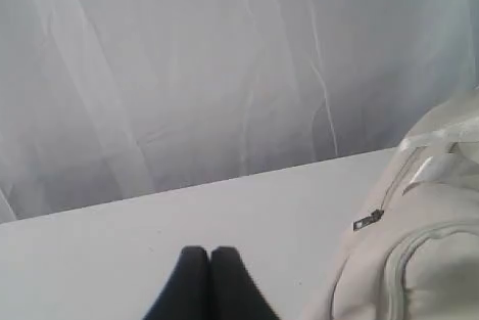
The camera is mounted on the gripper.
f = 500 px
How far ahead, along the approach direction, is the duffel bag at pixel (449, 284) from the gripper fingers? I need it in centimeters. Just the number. 14.2
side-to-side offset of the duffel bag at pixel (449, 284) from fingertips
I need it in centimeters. 13.9 to the right
